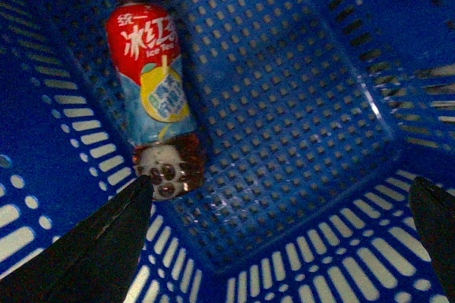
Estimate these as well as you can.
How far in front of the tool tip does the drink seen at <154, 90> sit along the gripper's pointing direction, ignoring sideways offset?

It's 0.177 m.

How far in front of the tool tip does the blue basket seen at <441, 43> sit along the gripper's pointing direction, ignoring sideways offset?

It's 0.141 m.

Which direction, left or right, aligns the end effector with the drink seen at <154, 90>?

Looks like left.

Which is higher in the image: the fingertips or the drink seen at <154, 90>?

In the image, the drink seen at <154, 90> appears higher than the fingertips.

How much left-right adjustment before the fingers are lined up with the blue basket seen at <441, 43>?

It comes to 0.125 m to the right.

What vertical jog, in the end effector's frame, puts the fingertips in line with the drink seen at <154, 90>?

Go 0.049 m down.

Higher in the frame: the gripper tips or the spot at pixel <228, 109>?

The spot at pixel <228, 109> is higher in the frame.

